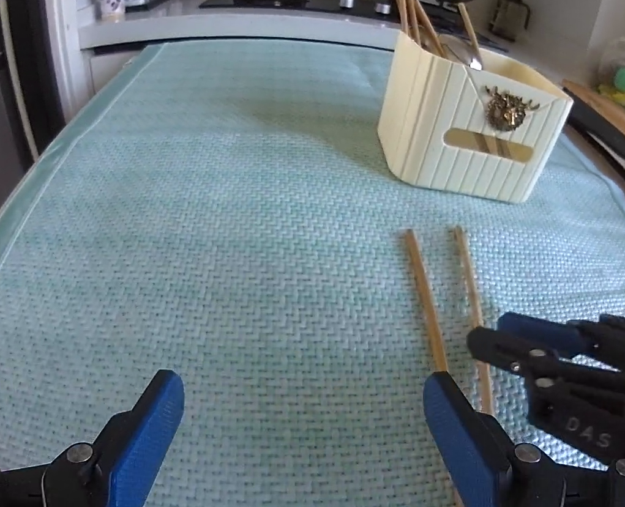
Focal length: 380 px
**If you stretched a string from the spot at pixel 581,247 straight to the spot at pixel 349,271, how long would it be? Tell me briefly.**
My estimate is 25.9 cm.

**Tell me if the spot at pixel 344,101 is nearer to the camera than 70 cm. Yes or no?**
yes

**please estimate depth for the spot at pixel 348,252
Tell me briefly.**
26.7 cm, roughly.

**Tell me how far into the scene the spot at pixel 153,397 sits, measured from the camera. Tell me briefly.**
I'd say 9.1 cm.

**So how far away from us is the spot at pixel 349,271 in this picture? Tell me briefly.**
That's 25.4 cm.

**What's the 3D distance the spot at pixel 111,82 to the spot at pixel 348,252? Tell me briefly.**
Somewhere around 47.4 cm.

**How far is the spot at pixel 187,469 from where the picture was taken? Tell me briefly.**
Looks like 15.0 cm.

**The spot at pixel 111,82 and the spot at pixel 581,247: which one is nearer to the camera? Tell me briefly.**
That would be the spot at pixel 581,247.

